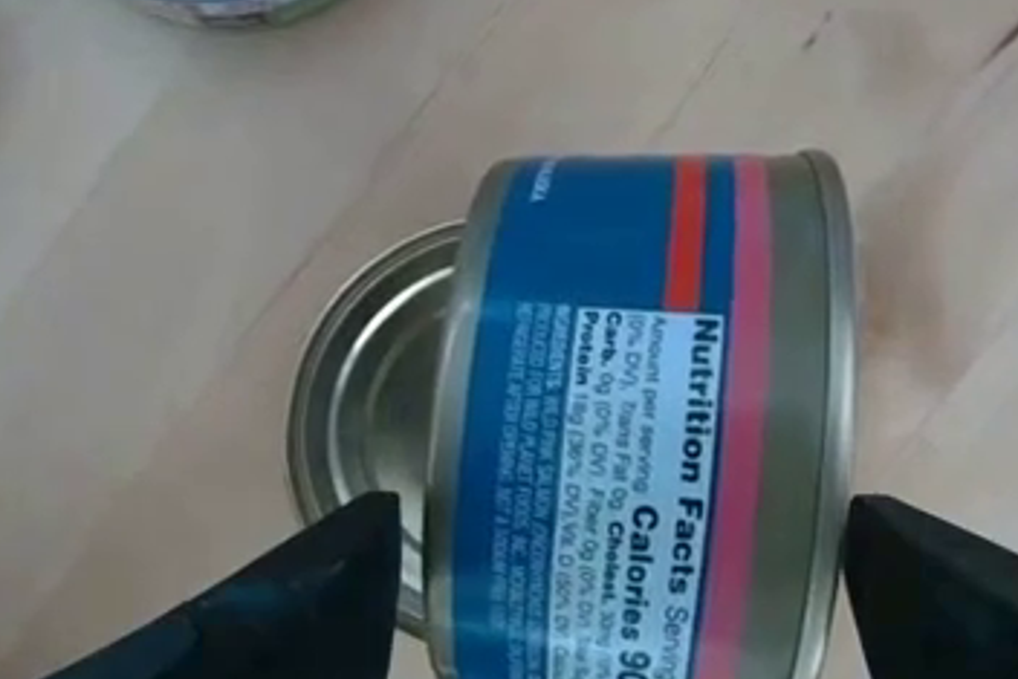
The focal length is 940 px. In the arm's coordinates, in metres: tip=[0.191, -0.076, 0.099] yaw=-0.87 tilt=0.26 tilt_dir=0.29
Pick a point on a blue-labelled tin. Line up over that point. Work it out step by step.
Blue-labelled tin: pixel (634, 501)
Spot straight below the gripper: (597, 529)
Error right in the image ≈ 0.002 m
Error up in the image ≈ 0.006 m
Image right, in the arm's axes = (cos(yaw), sin(yaw)) = (cos(-0.87), sin(-0.87)) = (0.645, -0.764)
Image up, in the arm's axes = (-sin(yaw), cos(yaw)) = (0.764, 0.645)
Move = error right · image right + error up · image up = 0.002 · (0.645, -0.764) + 0.006 · (0.764, 0.645) = (0.006, 0.002) m
New position = tip + move = (0.191, -0.076) + (0.006, 0.002) = (0.197, -0.074) m
Length of the move = √(0.006² + 0.002²) = 0.006 m
Lined up before the move (within 0.02 m)? 0.006 < 0.02, so yes
